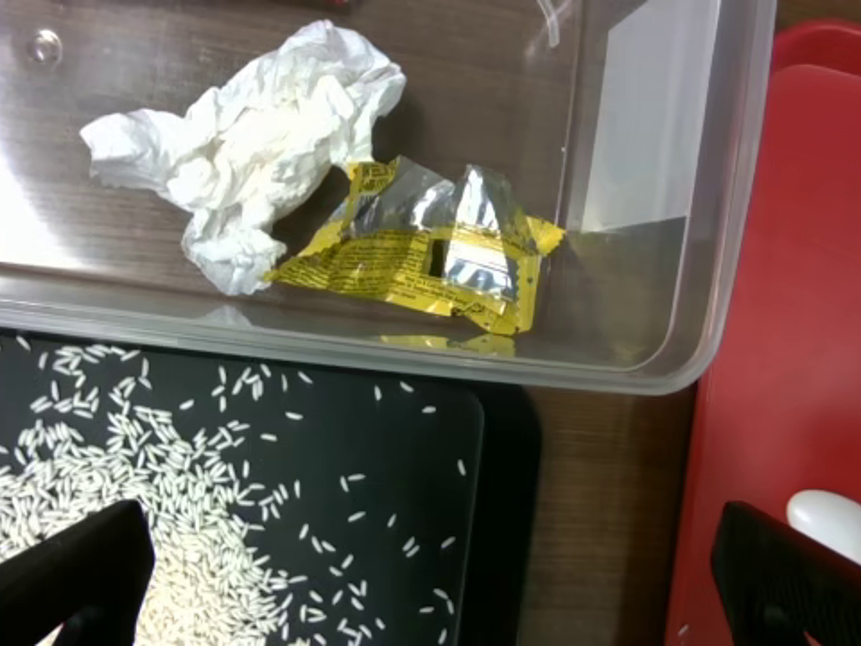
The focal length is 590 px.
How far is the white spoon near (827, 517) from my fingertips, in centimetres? 26.0
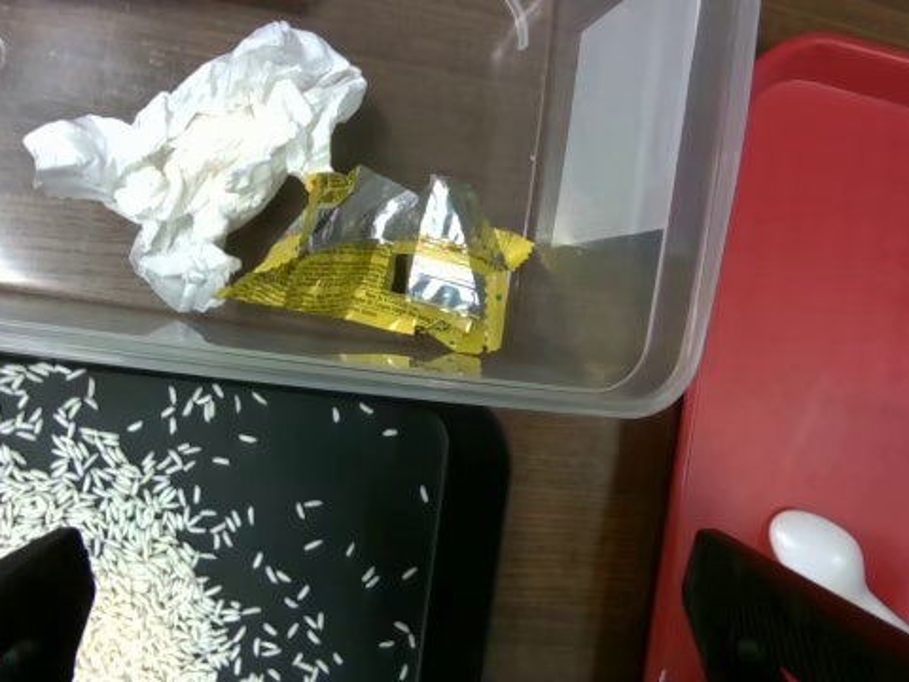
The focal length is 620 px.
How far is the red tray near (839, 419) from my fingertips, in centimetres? 27.5
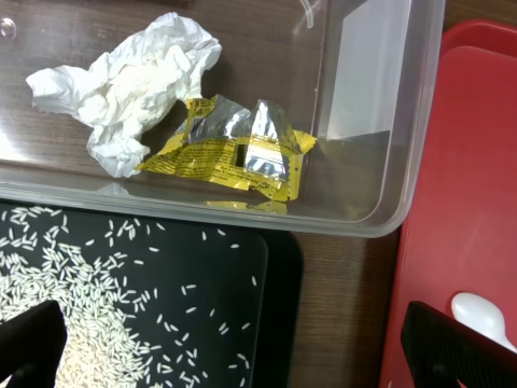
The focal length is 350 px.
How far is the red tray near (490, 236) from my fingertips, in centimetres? 27.5
